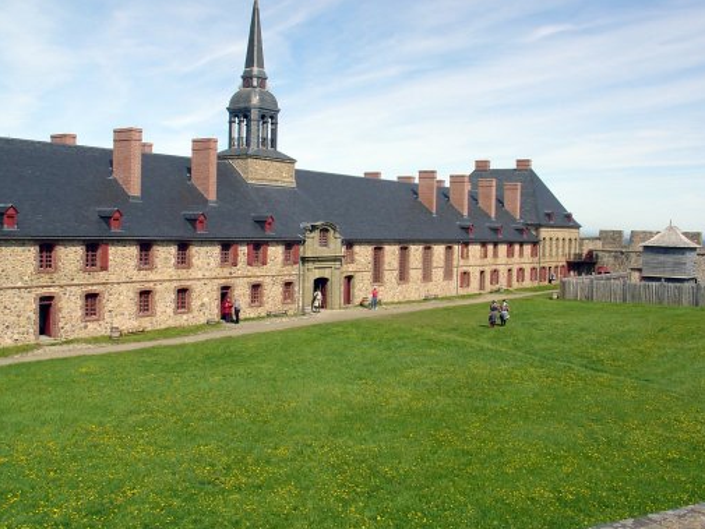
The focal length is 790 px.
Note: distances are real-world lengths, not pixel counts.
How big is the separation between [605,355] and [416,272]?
25.3m

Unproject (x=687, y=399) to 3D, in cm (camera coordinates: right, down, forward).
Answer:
(1129, 456, 2664)

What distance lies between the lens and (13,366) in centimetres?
2997

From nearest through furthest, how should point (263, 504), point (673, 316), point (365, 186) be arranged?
1. point (263, 504)
2. point (673, 316)
3. point (365, 186)

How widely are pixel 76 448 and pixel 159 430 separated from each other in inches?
94.4

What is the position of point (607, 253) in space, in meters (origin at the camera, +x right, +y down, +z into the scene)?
(24.53, -1.07, 75.93)

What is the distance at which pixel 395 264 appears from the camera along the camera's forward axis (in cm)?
5695

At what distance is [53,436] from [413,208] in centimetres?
4546

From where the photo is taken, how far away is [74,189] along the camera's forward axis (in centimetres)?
3983

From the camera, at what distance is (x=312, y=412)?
76.5ft

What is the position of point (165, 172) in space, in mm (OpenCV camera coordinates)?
(-10950, -5393, 46195)

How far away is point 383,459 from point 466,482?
2.36m

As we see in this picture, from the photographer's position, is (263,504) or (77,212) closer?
(263,504)

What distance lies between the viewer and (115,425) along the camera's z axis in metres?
21.6

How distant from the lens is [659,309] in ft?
162

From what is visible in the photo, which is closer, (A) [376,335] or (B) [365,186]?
(A) [376,335]

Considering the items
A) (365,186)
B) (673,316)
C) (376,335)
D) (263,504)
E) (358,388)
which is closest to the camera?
(263,504)

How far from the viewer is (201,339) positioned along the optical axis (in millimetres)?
37578

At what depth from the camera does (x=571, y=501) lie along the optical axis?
53.2 ft

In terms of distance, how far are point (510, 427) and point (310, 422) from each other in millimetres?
5609

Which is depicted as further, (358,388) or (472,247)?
(472,247)

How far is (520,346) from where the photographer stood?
121ft

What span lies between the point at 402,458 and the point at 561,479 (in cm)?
372
